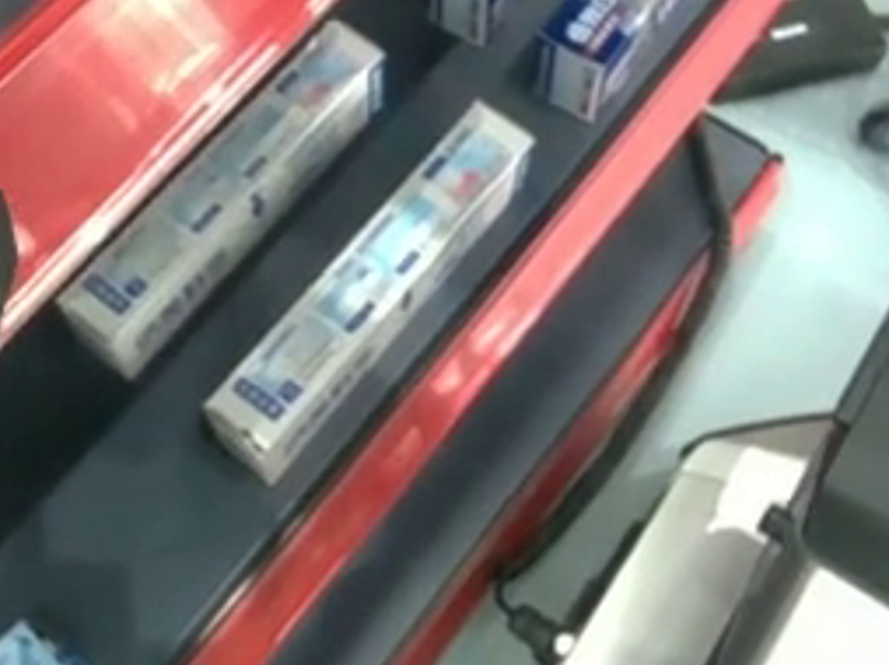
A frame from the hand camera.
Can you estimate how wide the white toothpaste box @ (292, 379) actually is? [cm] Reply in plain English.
The physical width of the white toothpaste box @ (292, 379) comes out to 5.0 centimetres.
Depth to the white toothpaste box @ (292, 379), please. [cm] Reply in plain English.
The white toothpaste box @ (292, 379) appears at a camera distance of 57.6 centimetres.
